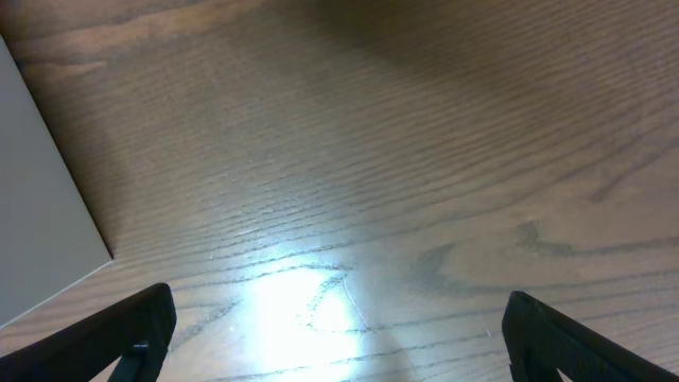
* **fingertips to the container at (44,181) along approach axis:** 11.9 cm
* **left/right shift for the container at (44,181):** left by 18.0 cm
